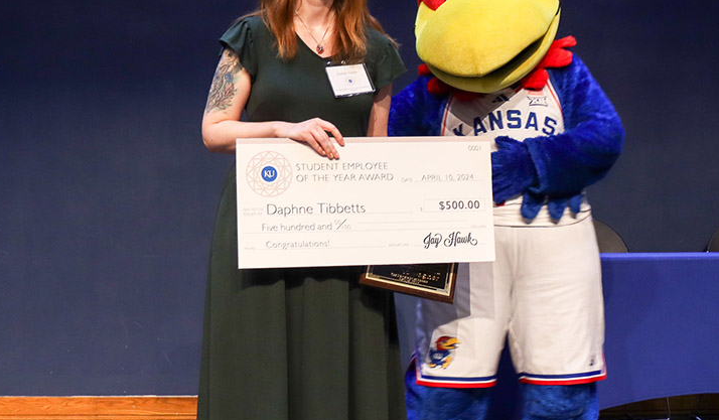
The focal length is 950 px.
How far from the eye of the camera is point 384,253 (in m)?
2.04

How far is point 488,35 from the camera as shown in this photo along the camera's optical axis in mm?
2196

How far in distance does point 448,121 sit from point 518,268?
413 mm

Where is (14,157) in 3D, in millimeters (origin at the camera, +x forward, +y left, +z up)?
(4382, 1563, 239)

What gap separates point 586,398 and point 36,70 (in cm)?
307

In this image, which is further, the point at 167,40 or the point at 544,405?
the point at 167,40

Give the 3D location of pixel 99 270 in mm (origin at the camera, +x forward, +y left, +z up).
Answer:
(4362, 1174, -272)

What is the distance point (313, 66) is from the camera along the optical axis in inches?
82.4

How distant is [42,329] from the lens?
4356 mm

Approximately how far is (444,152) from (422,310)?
1.58 feet

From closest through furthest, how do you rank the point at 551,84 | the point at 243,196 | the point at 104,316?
the point at 243,196 → the point at 551,84 → the point at 104,316

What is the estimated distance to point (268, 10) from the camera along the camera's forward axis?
6.92 feet

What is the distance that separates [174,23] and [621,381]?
260 centimetres

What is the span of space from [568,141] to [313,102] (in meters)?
0.61

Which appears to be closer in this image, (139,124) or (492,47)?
(492,47)

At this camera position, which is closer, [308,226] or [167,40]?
[308,226]

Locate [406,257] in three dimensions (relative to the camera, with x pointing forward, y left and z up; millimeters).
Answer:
(2044, -101, -101)

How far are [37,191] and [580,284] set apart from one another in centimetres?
289

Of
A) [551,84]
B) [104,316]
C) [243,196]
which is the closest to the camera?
[243,196]

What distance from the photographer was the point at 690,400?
4.26 meters

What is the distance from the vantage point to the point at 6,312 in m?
4.36

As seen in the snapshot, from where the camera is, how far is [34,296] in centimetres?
436

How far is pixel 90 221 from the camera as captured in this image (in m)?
4.37
